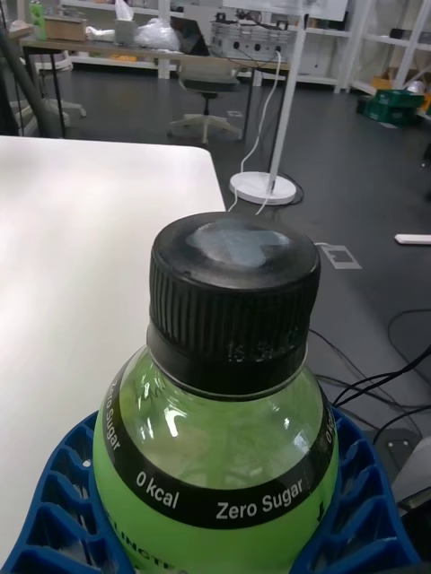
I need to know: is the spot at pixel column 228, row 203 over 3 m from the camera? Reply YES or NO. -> NO
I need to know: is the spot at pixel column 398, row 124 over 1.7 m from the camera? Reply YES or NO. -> YES
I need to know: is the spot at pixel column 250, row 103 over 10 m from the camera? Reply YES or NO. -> NO
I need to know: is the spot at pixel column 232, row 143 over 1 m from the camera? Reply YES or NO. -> YES
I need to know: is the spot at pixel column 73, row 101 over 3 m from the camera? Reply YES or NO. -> YES
